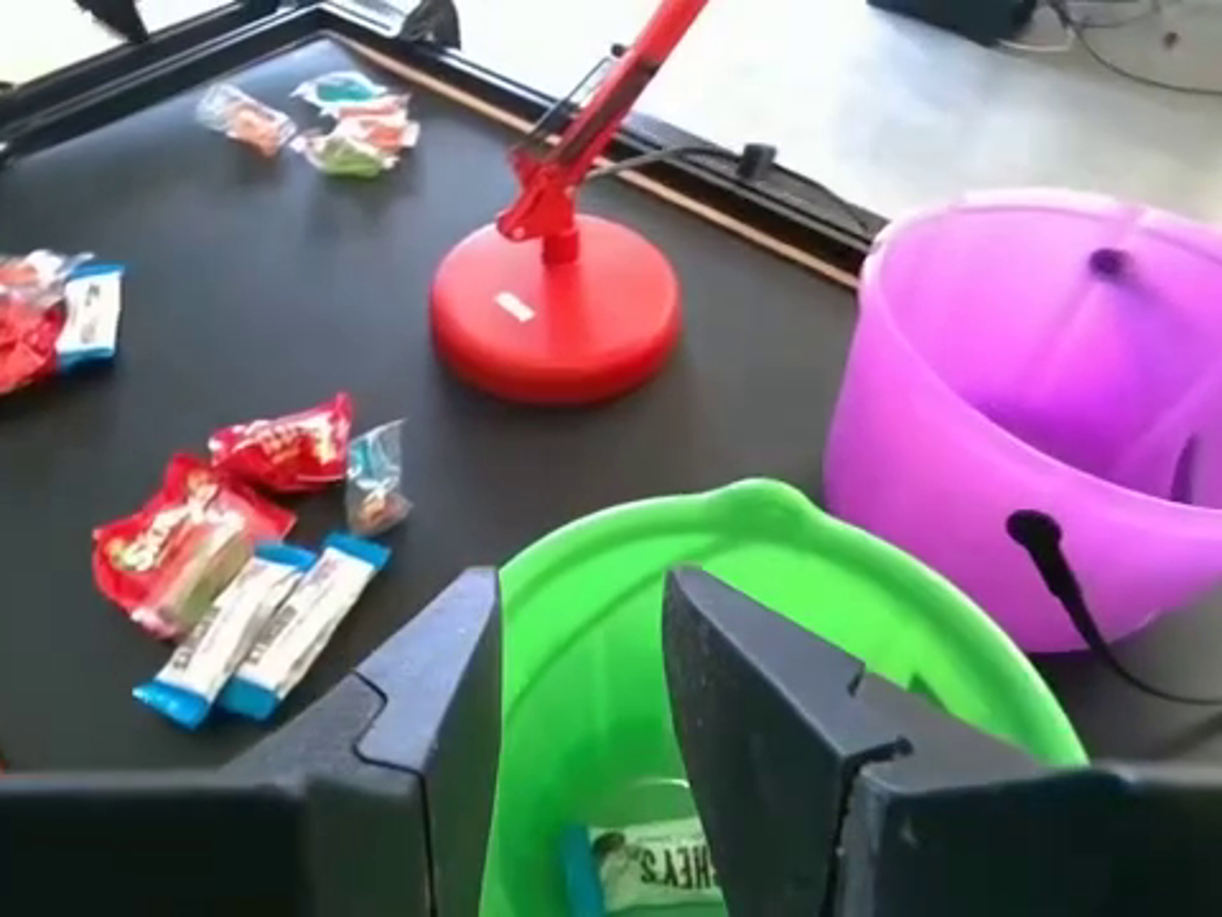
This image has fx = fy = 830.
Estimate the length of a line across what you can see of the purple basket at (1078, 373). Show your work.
True size ≈ 19.3 cm
Edges: (1069, 194), (1069, 648)
Size in the image = 648 - 194 = 454 px
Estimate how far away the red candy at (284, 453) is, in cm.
41.8
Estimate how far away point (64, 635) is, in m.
0.379
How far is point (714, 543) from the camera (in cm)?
25.7
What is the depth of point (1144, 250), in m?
0.351
